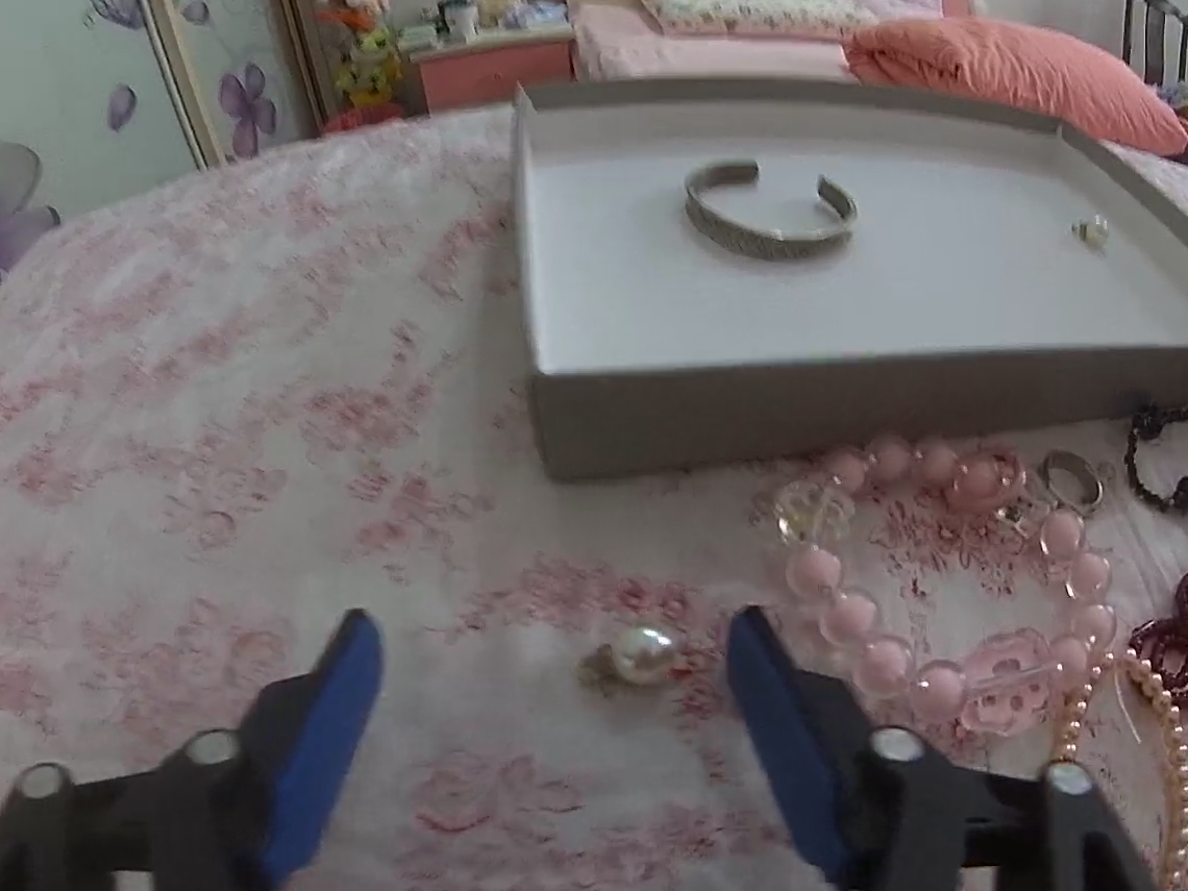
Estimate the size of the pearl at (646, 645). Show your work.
Physical size ≈ 1.2 cm
Opposite edges: (626, 682), (657, 626)
Apparent size = sqrt((657 - 626)^2 + (682 - 626)^2) = 64 px
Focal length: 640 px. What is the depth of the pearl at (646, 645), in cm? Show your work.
Distance from the camera = focal length * physical size / apparent size = 640 * 1.2 / 64 = 12.0 cm
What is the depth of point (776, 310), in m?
0.189
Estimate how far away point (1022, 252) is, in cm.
20.6
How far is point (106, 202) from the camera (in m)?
0.861
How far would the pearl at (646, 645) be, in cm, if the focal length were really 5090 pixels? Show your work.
Distance from the camera = focal length * physical size / apparent size = 5090 * 1.2 / 64 = 95.4 cm
